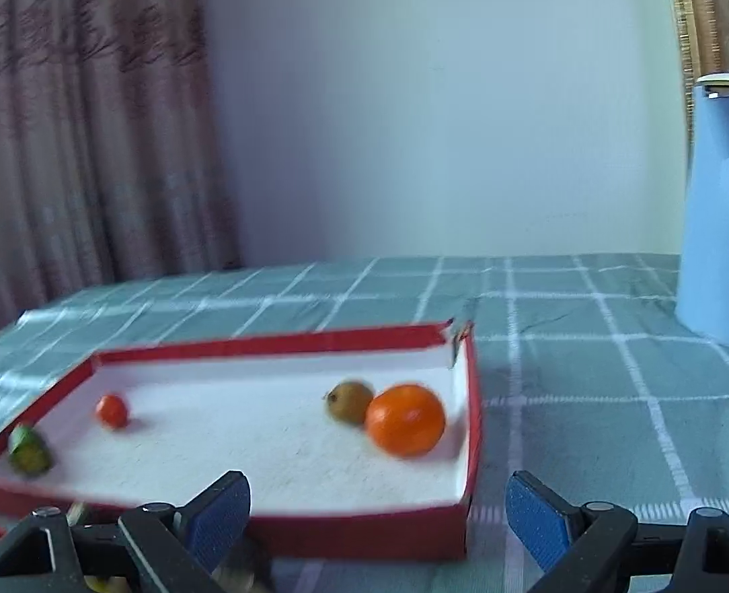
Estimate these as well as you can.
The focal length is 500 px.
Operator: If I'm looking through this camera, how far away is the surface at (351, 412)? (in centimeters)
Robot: ~30.2 centimeters
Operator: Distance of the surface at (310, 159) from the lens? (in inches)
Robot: ~51.4 inches
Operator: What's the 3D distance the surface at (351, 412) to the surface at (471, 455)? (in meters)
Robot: ~0.101 meters
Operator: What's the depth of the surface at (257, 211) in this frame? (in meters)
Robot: ~1.442 meters
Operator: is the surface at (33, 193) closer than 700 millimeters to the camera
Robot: no
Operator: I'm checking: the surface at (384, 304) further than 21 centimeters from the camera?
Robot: yes
